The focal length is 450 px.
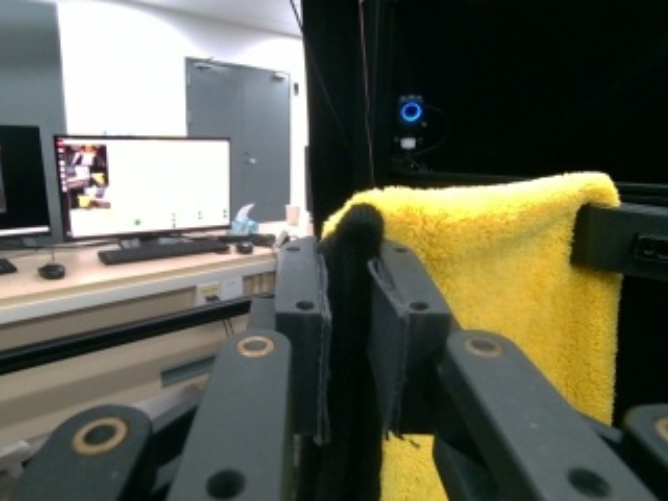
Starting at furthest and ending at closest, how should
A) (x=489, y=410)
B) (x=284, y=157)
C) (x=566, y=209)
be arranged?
(x=284, y=157) → (x=566, y=209) → (x=489, y=410)

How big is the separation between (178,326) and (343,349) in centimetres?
103.7

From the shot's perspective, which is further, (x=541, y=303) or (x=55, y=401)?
(x=55, y=401)

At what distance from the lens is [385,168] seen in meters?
1.396

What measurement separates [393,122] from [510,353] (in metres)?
1.376

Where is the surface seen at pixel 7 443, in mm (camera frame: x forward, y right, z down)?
(1136, -874, 518)

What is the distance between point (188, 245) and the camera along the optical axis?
5.283 ft

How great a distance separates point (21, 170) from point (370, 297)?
1.644 m

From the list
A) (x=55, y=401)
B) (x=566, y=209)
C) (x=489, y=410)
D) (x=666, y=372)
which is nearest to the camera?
(x=489, y=410)

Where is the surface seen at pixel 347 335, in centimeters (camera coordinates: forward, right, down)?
(9.8, 0.3, 1.8)

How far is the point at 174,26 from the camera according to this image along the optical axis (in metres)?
3.930

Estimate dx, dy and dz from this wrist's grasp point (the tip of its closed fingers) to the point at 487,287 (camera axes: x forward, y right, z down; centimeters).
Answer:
(5.4, 5.5, 0.6)

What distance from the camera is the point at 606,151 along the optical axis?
1051 millimetres

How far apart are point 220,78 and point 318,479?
4.854m

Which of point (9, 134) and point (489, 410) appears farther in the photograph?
point (9, 134)

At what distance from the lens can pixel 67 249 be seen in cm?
152.7

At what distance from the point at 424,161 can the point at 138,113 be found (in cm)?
327.4

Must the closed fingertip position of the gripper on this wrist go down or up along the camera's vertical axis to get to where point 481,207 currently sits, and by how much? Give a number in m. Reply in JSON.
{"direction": "up", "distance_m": 0.022}

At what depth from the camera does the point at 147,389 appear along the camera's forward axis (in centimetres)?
139.2

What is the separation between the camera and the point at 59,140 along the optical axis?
4.584 feet

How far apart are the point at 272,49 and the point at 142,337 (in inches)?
171.76

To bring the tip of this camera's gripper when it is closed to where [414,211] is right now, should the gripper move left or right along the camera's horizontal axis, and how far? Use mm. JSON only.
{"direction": "right", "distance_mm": 22}

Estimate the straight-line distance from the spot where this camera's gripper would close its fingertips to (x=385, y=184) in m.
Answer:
1.324

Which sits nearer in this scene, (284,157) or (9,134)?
(9,134)

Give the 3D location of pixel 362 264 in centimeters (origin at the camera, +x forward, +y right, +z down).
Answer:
(10.0, 0.6, 0.3)

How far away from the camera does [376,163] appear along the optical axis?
4.503 ft

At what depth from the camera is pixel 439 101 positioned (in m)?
1.351
